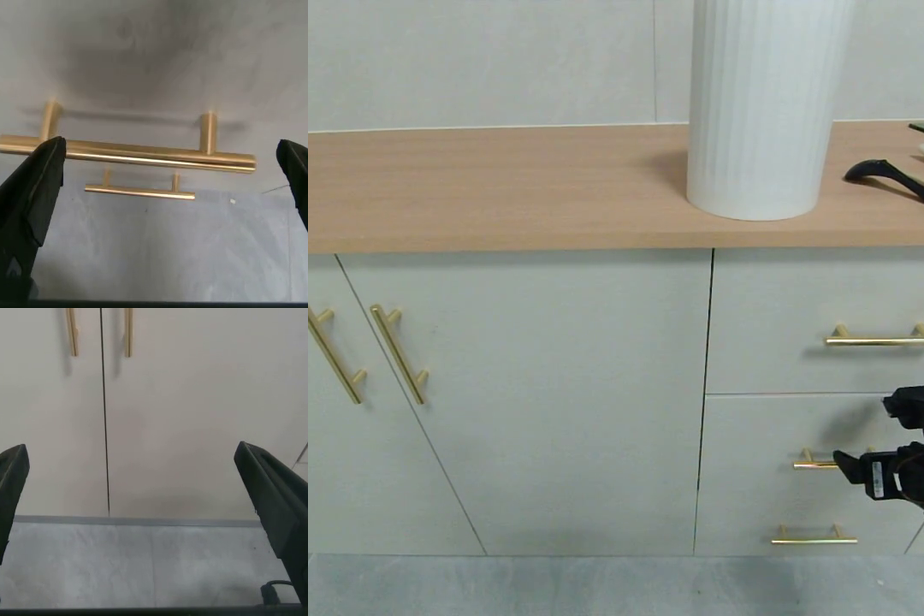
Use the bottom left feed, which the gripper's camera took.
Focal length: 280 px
distance camera to the double cabinet doors located at [106, 410]:
494 millimetres
measured depth of the spot at pixel [219, 505]:
701 millimetres
camera depth of the spot at pixel [262, 376]:
474 millimetres
the spot at pixel [68, 505] depth:
674 millimetres
measured depth of the spot at pixel [268, 328]:
424 millimetres
nearer to lens (the spot at pixel [241, 369] / the spot at pixel [179, 470]):
the spot at pixel [241, 369]
lens-to-spot at pixel [115, 566] distance:
741 millimetres
spatial distance the spot at pixel [115, 566] to the double cabinet doors located at [106, 410]:
446 millimetres
